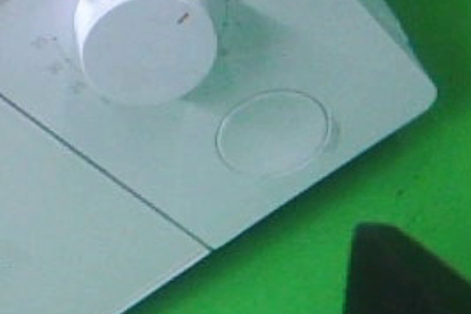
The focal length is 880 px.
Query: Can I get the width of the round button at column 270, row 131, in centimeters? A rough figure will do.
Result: 3
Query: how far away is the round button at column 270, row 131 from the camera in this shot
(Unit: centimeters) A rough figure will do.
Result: 27
